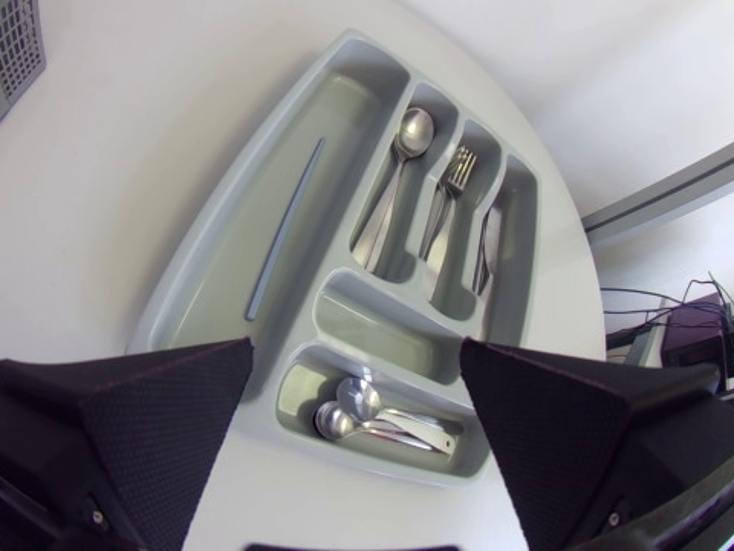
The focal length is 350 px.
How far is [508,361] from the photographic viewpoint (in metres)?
0.09

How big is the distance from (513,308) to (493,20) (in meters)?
0.52

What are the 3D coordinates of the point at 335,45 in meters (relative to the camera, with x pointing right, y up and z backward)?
(-0.028, 0.213, -0.272)

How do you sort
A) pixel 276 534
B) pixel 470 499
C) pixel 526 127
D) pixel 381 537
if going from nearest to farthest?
pixel 276 534
pixel 381 537
pixel 470 499
pixel 526 127

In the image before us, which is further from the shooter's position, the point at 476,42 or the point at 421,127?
the point at 476,42

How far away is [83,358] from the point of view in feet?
0.54

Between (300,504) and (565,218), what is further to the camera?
(565,218)

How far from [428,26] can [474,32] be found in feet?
0.31

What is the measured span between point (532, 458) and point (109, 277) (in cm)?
24.8

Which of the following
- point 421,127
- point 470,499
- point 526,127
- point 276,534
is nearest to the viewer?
point 276,534

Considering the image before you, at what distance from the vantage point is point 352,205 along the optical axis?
239 mm

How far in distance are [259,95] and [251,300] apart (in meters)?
0.19

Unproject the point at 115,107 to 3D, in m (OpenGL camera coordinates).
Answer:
(-0.213, 0.139, -0.211)

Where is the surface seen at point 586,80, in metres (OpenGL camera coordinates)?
(0.433, 0.373, -0.500)

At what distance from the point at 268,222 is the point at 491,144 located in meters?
0.26

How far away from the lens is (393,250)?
296 millimetres

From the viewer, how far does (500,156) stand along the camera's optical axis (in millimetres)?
346

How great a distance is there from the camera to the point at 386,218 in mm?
308

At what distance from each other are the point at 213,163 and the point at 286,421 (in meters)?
0.20

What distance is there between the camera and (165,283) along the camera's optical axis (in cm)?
17.5

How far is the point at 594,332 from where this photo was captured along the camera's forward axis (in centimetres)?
46.5

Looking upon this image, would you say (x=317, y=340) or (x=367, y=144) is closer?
(x=317, y=340)

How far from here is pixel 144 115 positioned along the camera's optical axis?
225 millimetres
